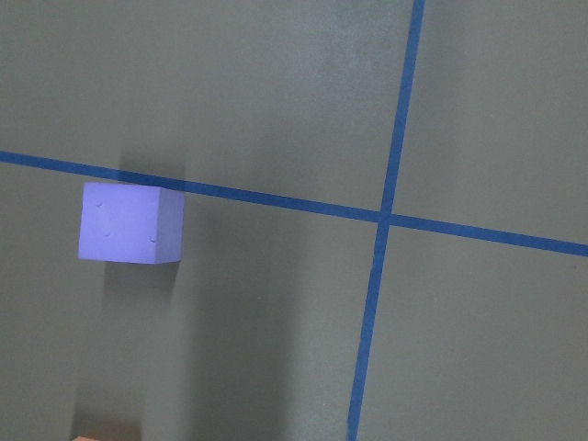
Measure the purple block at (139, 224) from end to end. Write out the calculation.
Real size ≈ 7.9 cm
Edge pixels: (81, 220), (182, 227)
Apparent size = √((182 - 81)² + (227 - 220)²) = 101 px
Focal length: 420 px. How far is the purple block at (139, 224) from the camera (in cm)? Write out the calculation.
Distance from the camera = focal length × real size / apparent size = 420 × 7.9 / 101 = 32.9 cm
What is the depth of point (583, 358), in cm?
35.1
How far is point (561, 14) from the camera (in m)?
0.36
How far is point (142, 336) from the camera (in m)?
0.38
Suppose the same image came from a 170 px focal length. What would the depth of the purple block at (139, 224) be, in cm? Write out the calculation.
Distance from the camera = focal length × real size / apparent size = 170 × 7.9 / 101 = 13.3 cm
